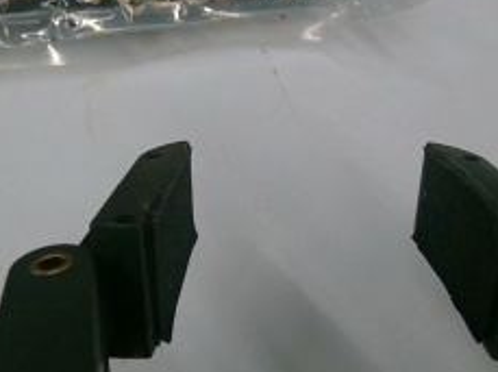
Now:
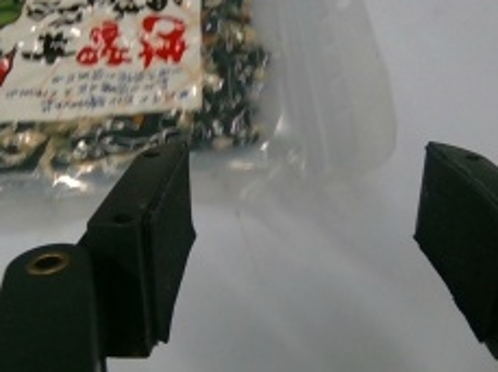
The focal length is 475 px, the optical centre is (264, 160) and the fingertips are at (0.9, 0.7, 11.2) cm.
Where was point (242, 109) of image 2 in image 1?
out of view
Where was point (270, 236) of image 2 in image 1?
[328, 67]
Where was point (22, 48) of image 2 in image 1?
out of view
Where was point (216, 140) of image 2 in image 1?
out of view
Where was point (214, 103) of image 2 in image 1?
out of view
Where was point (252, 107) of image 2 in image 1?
out of view
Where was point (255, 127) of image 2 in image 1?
out of view
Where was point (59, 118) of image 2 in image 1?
out of view
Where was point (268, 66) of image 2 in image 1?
out of view
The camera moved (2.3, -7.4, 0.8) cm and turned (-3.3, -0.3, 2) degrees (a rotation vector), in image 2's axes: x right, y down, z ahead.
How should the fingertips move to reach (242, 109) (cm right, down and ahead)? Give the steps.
In image 1: out of view, so can't triangulate
Depth ≈ 19.9 cm
Right of the camera = (x − centre x) × depth ÷ focal length = (242 − 264) × 19.9 ÷ 475 = -0.9 cm
Down from the camera = (y − centre y) × depth ÷ focal length = (109 − 160) × 19.9 ÷ 475 = -2.1 cm
From the fingertips = (right, down, depth) − fingertips = (-0.9, -2.1, 19.9) − (0.9, 0.7, 11.2) = (-1.8, -2.8, 8.7) cm
Between the fingers? no
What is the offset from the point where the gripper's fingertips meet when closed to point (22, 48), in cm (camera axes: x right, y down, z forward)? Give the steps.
In image 1: out of view, so can't triangulate
Depth ≈ 20.3 cm
Right of the camera = (x − centre x) × depth ÷ focal length = (22 − 264) × 20.3 ÷ 475 = -10.3 cm
Down from the camera = (y − centre y) × depth ÷ focal length = (48 − 160) × 20.3 ÷ 475 = -4.8 cm
From the fingertips = (right, down, depth) − fingertips = (-10.3, -4.8, 20.3) − (0.9, 0.7, 11.2) = (-11.2, -5.5, 9.1) cm
Between the fingers? no
